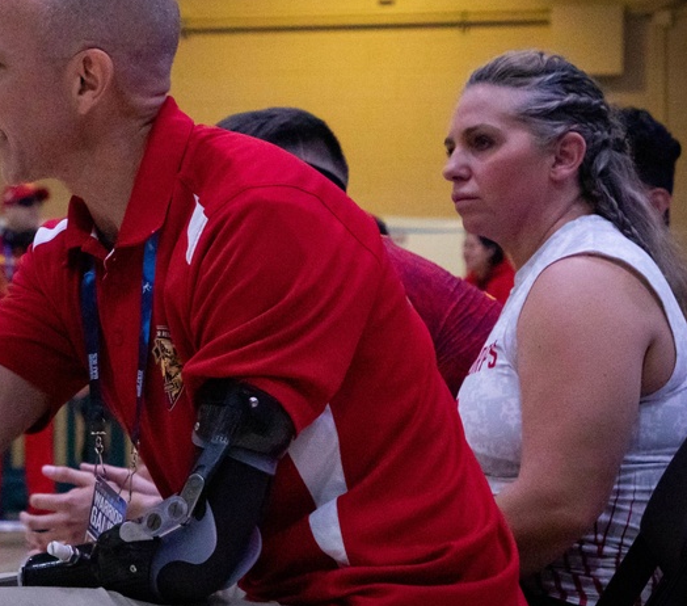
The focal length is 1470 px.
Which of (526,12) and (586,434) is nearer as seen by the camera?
(586,434)

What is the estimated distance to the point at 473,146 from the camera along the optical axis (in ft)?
6.96

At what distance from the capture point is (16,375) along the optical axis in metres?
1.76

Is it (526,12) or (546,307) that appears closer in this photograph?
(546,307)

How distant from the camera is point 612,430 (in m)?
1.74

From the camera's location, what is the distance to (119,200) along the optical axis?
5.27 feet

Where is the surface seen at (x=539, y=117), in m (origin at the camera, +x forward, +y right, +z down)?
(2.10, 0.28, -0.26)

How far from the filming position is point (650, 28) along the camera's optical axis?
402 inches

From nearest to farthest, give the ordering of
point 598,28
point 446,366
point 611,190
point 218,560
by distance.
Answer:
1. point 218,560
2. point 611,190
3. point 446,366
4. point 598,28

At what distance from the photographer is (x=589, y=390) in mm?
1744

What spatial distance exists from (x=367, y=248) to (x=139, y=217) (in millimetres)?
242

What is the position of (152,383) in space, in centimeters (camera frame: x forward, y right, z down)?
(152, -20, 8)

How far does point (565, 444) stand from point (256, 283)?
523mm

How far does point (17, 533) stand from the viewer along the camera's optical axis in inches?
314

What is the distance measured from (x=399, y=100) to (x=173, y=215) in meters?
8.95

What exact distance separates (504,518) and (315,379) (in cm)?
34

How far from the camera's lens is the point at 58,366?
178cm

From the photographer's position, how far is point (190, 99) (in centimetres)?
1050

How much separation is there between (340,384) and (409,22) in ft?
30.2

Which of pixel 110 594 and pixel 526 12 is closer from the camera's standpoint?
pixel 110 594

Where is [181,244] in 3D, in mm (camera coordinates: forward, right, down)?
(1484, -164, -59)

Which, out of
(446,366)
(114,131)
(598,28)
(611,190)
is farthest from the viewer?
(598,28)

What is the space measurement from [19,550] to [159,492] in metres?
5.84
